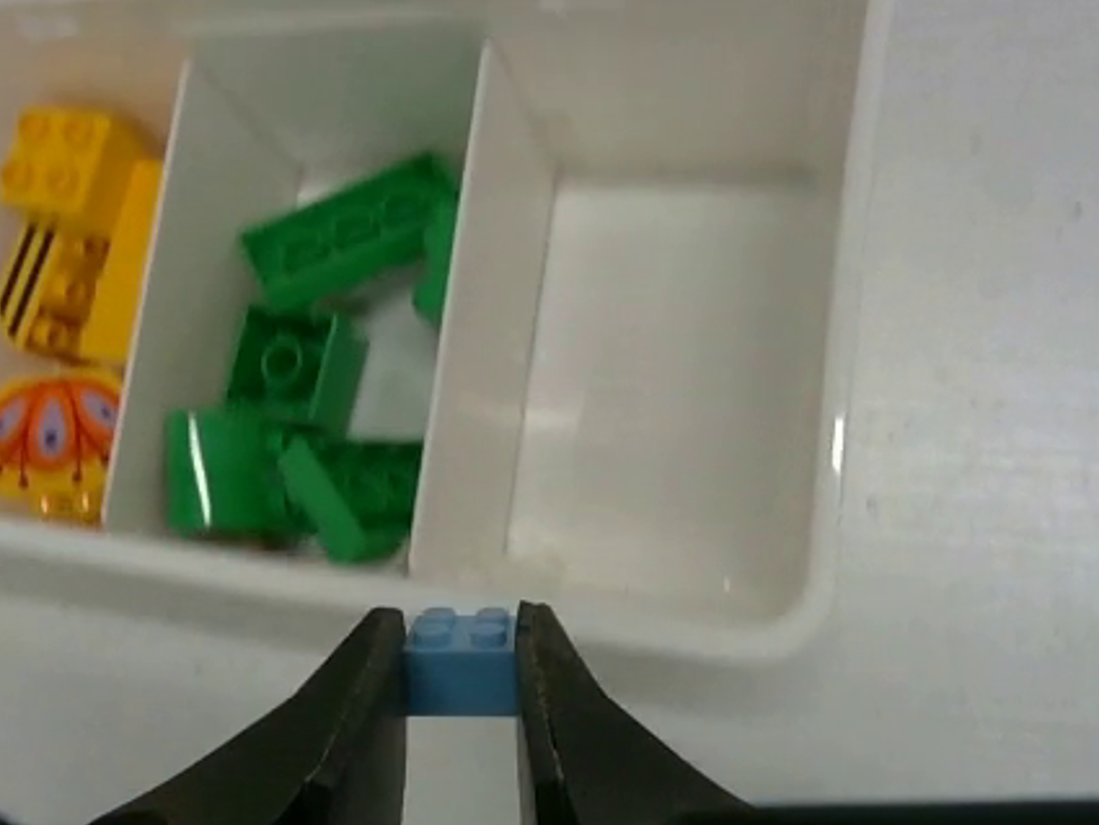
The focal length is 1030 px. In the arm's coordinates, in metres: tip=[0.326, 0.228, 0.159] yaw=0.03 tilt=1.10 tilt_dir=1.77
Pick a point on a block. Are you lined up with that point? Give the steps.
Block: pixel (456, 658)
Spot straight below the gripper: (463, 630)
Error right in the image ≈ 0.002 m
Error up in the image ≈ -0.004 m
Image right, in the arm's axes = (cos(yaw), sin(yaw)) = (cos(0.03), sin(0.03)) = (1.000, 0.030)
Image up, in the arm's axes = (-sin(yaw), cos(yaw)) = (-0.030, 1.000)
Move = error right × image right + error up × image up = 0.002 × (1.000, 0.030) + (-0.004) × (-0.030, 1.000) = (0.002, -0.004) m
New position = tip + move = (0.326, 0.228) + (0.002, -0.004) = (0.328, 0.224) m
Distance to move = √(0.002² + (-0.004)²) = 0.004 m
Lined up (within 0.02 m)? 0.004 < 0.02, so yes
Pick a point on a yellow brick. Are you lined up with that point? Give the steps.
Yellow brick: pixel (65, 174)
Spot straight below the gripper: (463, 630)
Error right in the image ≈ -0.152 m
Error up in the image ≈ 0.143 m
Image right, in the arm's axes = (cos(yaw), sin(yaw)) = (cos(0.03), sin(0.03)) = (1.000, 0.030)
Image up, in the arm's axes = (-sin(yaw), cos(yaw)) = (-0.030, 1.000)
Move = error right × image right + error up × image up = -0.152 × (1.000, 0.030) + 0.143 × (-0.030, 1.000) = (-0.156, 0.138) m
New position = tip + move = (0.326, 0.228) + (-0.156, 0.138) = (0.170, 0.366) m
Distance to move = √((-0.156)² + 0.138²) = 0.208 m
Lined up (within 0.02 m)? 0.208 ≥ 0.02, so no
